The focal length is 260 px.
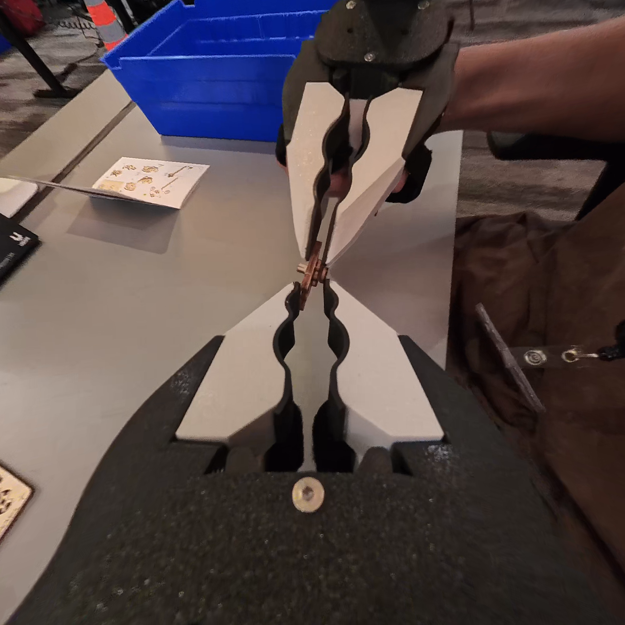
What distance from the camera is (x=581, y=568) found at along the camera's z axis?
0.163 metres

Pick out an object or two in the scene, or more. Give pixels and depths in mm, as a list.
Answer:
- grey bench (101,338): 272 mm

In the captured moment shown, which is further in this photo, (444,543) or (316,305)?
(316,305)

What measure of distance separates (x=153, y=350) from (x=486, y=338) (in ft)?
1.063

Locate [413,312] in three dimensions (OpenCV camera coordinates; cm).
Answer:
(9.3, 0.0, 24.1)

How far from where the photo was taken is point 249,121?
0.371m

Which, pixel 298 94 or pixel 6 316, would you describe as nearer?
pixel 298 94

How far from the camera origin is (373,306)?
0.250m

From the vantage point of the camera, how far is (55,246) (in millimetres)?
346

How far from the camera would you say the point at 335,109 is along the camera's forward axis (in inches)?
5.62

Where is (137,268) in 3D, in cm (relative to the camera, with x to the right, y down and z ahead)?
(-20.7, -5.2, 31.1)

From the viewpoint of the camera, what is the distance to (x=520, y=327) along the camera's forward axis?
24.7cm

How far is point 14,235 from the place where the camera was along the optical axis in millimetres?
326

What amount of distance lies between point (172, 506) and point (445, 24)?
0.228 metres

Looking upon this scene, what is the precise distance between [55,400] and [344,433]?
31.0 centimetres

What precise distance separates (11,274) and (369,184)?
457mm

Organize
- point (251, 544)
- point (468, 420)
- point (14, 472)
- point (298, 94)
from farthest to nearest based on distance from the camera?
point (14, 472)
point (298, 94)
point (468, 420)
point (251, 544)

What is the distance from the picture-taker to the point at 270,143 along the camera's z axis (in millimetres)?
392
